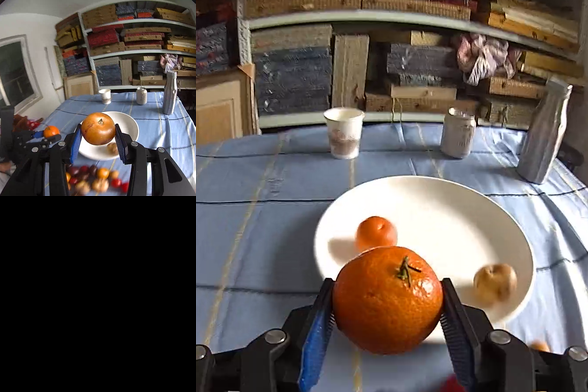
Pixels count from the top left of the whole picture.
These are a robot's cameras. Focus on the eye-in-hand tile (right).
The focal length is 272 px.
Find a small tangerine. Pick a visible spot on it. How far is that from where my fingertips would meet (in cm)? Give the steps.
Where the fingertips would meet: pixel (386, 289), depth: about 13.1 cm
Small tangerine: pixel (376, 233), depth: about 28.5 cm
Ahead = object depth - fingertip depth = 28.5 - 13.1 = 15.4 cm
Right of the fingertips: about -1.0 cm
Down from the fingertips: about -2.0 cm
Straight-line distance = sqrt(ahead^2 + right^2 + down^2) = sqrt(15.4^2 + (-1.0)^2 + (-2.0)^2) = 15.6 cm
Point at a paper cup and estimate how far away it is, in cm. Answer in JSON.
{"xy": [343, 131], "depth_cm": 46.2}
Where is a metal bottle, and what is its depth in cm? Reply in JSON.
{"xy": [544, 131], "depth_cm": 42.8}
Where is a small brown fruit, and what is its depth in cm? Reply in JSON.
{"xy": [495, 282], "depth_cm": 24.6}
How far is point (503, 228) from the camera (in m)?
0.342
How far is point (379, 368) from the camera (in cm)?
21.9
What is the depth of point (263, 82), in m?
1.108
